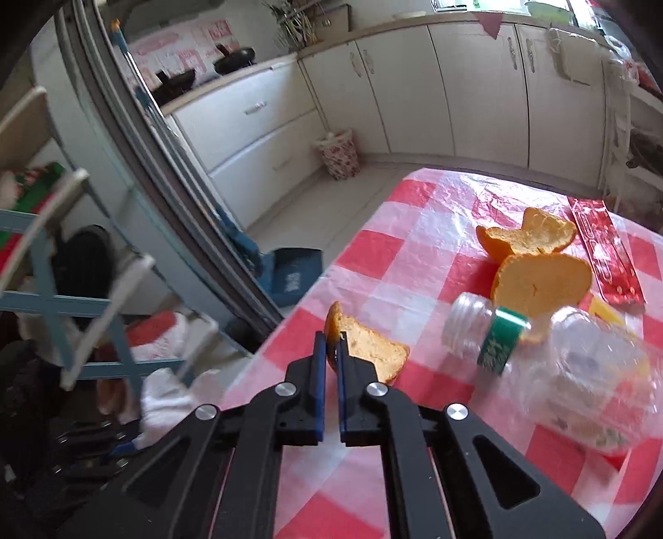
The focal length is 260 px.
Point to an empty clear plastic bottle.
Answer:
(560, 361)

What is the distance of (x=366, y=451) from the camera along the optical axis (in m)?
0.140

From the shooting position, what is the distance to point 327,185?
53.47 inches

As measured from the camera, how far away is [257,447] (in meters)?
0.054

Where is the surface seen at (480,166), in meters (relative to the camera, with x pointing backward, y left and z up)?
(-0.977, -0.717, 0.543)

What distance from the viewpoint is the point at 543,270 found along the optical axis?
140mm

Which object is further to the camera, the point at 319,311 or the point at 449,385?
the point at 319,311

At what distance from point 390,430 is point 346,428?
0.014m

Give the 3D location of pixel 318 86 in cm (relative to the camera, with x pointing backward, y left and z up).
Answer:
(-111.5, 6.4, 107.2)

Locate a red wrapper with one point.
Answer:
(605, 253)

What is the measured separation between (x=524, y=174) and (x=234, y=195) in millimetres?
1356

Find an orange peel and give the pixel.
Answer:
(365, 348)

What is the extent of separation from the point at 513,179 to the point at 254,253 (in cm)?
113.8

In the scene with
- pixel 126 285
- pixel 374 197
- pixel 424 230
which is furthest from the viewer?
pixel 374 197

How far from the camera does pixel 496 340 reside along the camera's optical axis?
0.351 ft

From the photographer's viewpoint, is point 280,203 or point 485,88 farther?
point 280,203

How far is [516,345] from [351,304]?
5.72 inches

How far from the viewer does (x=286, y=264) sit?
99.2 cm

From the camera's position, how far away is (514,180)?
0.869 m

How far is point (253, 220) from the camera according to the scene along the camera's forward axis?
3.946ft
